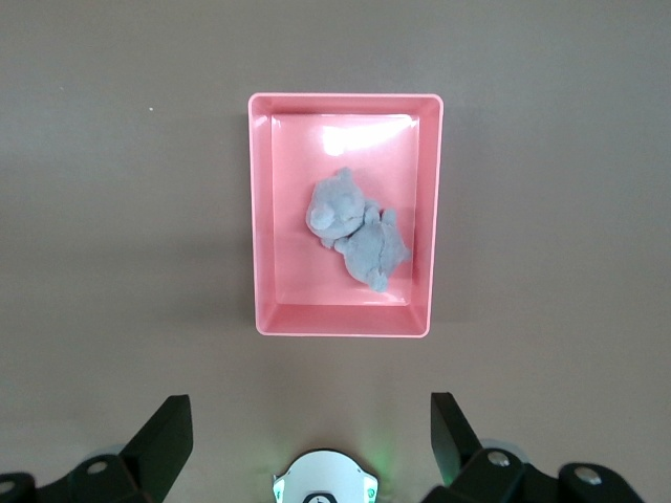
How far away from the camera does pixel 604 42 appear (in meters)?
0.561

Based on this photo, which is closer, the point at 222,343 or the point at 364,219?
the point at 364,219

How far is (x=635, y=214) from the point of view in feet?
2.014

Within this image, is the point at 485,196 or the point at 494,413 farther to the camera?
the point at 494,413

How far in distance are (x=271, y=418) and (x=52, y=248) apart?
45.9 cm

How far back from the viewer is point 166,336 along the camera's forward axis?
681 mm

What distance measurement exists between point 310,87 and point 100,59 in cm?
30.9

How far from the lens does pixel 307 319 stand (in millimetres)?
609

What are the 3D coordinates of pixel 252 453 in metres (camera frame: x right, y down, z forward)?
(-0.155, 0.362, 0.729)

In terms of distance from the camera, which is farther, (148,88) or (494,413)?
(494,413)

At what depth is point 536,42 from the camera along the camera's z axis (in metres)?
0.564

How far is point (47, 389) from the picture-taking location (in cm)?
71.2

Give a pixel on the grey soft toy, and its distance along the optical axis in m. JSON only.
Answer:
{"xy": [356, 241], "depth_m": 0.586}

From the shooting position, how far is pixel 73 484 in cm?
9.8

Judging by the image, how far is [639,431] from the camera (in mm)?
699

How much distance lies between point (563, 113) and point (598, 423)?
52.7 centimetres

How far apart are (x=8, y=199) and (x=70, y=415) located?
389mm

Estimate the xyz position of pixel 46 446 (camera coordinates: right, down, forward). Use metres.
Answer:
(-0.536, 0.357, 0.739)
